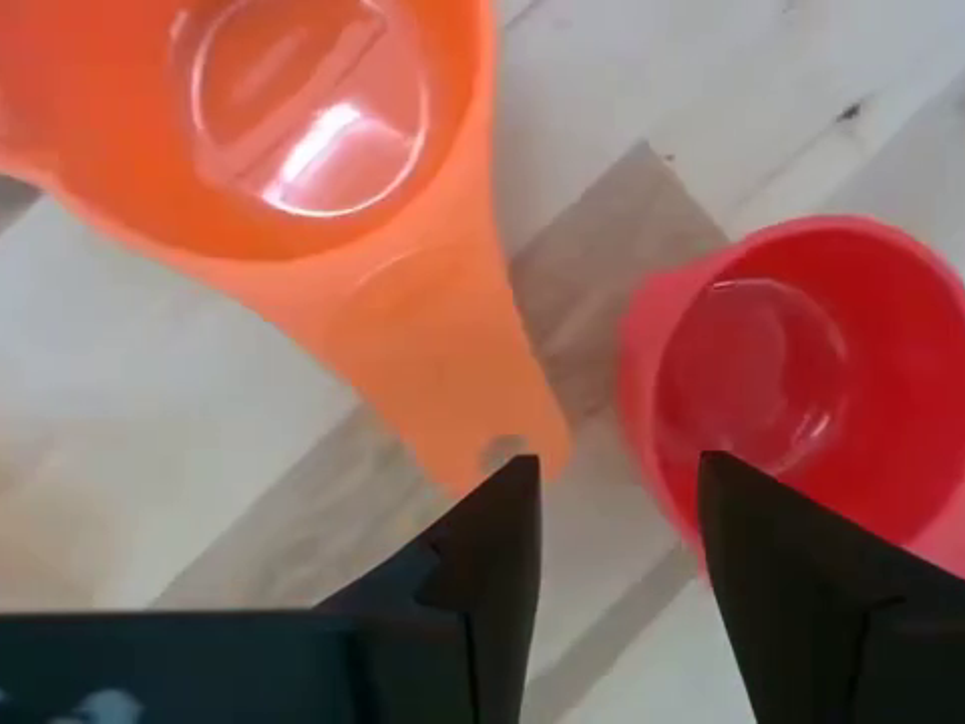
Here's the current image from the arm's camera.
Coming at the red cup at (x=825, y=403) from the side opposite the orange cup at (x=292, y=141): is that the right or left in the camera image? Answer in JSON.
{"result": "right"}
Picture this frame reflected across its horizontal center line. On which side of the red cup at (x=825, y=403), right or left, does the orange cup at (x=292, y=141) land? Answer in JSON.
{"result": "left"}
